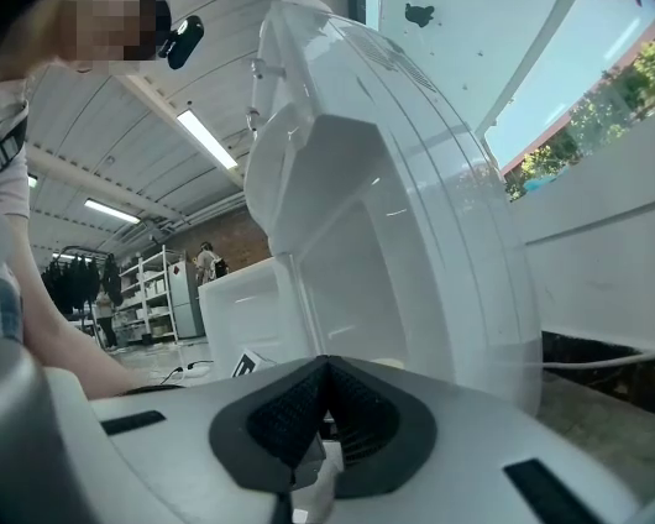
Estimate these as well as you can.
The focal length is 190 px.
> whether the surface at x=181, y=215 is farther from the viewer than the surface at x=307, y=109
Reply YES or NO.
YES
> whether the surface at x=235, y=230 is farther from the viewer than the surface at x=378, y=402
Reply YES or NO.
YES
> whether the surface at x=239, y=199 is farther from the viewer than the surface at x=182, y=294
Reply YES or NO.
YES
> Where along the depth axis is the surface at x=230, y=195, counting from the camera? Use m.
3.75 m
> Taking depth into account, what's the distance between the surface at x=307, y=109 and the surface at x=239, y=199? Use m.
4.30 m
